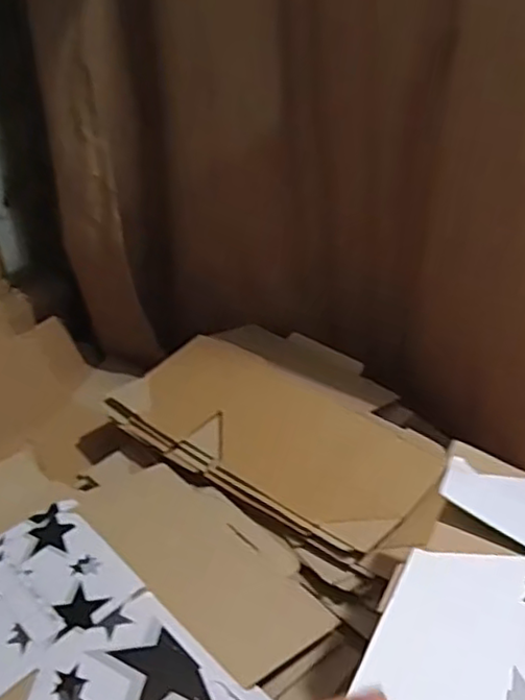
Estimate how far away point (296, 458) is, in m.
0.85
